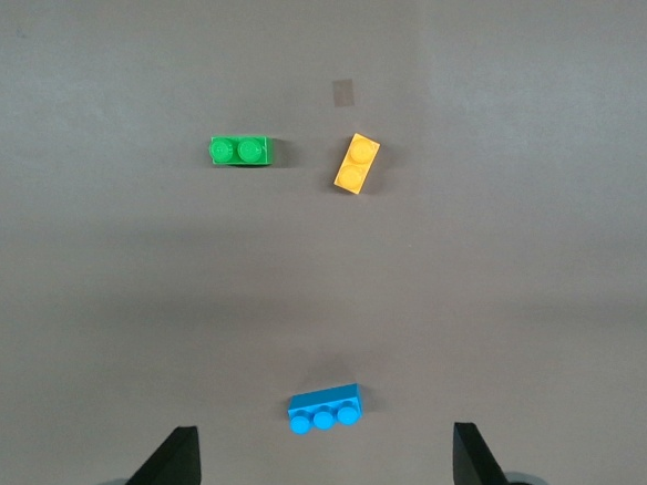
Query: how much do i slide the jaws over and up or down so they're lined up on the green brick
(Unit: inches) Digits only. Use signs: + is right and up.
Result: (-5.2, +6.6)
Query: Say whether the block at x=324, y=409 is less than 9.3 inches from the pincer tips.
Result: No
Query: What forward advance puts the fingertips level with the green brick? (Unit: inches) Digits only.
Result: 12.8
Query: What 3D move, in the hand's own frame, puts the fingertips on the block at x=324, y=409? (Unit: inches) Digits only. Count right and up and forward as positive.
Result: (-1.3, -6.0, +15.2)
